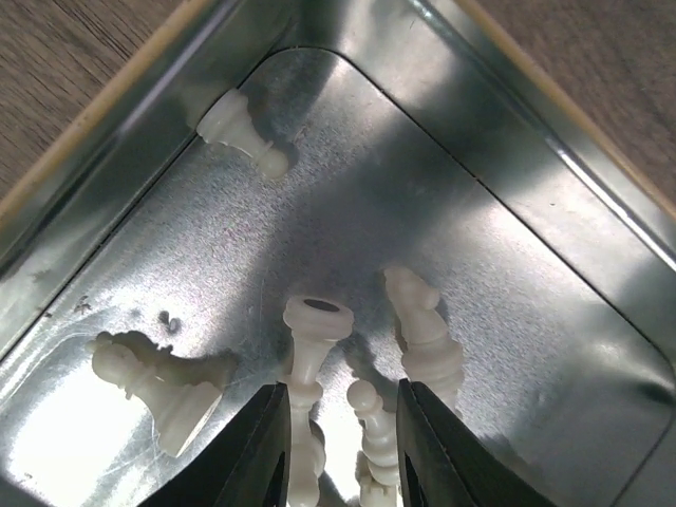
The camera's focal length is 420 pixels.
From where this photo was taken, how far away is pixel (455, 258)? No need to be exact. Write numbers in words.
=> Thirteen centimetres
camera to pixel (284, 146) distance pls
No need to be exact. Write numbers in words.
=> Twelve centimetres
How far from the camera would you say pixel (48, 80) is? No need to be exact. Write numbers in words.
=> Eleven centimetres
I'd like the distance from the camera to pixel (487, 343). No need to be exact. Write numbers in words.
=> Thirteen centimetres
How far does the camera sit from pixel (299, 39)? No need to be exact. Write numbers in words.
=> Eleven centimetres
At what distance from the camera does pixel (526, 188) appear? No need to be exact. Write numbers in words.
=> Eleven centimetres
